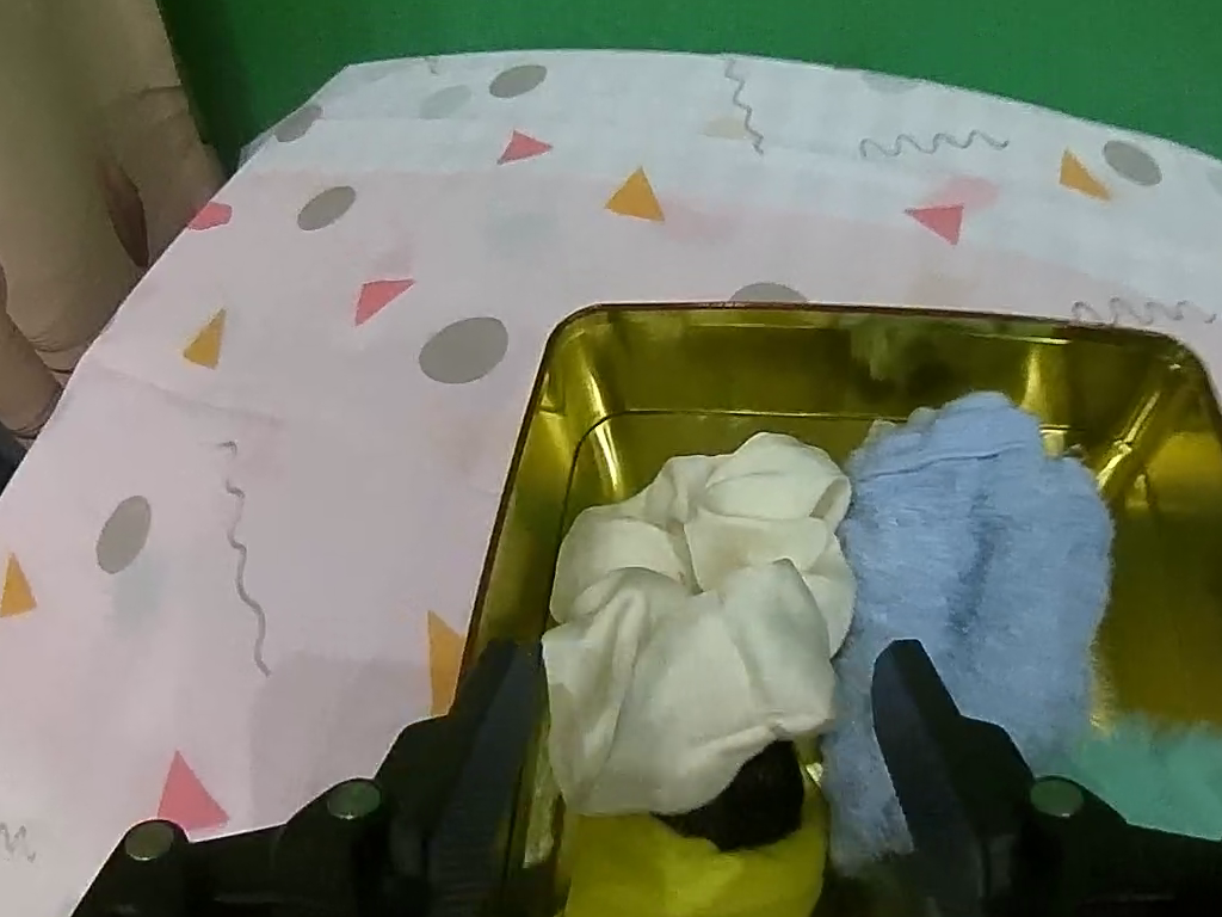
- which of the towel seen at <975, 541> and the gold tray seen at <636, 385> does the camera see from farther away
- the gold tray
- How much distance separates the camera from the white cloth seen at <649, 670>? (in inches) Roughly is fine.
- 5 inches
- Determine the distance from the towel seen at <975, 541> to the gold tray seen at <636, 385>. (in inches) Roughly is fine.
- 4 inches
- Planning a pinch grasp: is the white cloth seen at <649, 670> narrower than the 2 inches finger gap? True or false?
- false
